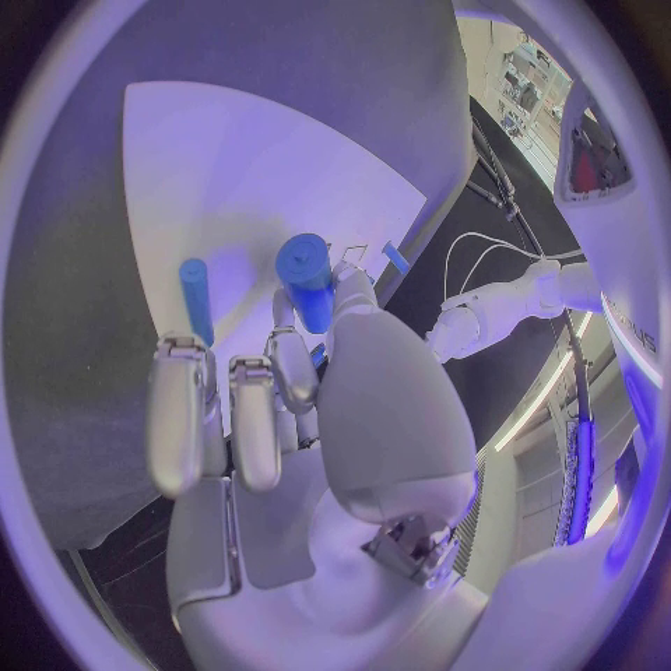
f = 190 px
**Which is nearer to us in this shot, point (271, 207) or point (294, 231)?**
The closer one is point (271, 207).

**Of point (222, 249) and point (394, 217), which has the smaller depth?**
I'd say point (222, 249).

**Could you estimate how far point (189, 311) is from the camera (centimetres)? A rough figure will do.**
Point (189, 311) sits about 8 cm away.

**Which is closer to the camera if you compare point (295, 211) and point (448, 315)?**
Point (295, 211) is in front.

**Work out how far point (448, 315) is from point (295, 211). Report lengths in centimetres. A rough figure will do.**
Just about 35 cm.

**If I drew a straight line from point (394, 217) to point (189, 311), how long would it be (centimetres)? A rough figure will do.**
It's about 25 cm.

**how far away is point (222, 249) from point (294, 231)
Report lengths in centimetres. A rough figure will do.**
Approximately 5 cm.

